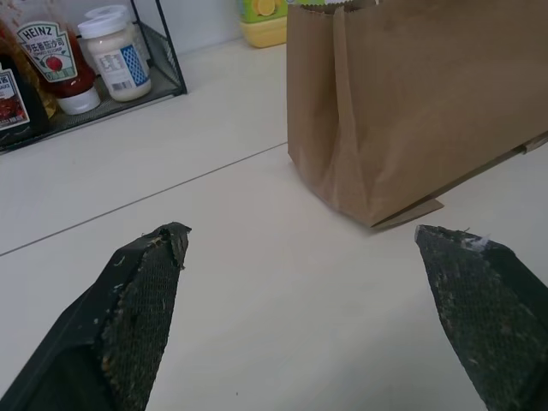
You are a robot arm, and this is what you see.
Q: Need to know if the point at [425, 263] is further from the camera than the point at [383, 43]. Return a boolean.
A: False
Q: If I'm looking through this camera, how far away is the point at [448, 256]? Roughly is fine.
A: Approx. 9 cm
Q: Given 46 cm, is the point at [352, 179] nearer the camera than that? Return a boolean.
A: True
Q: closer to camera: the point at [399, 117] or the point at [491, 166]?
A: The point at [399, 117]
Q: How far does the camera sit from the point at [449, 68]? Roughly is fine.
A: Approx. 21 cm
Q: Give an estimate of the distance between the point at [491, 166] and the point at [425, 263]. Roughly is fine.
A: Approx. 20 cm
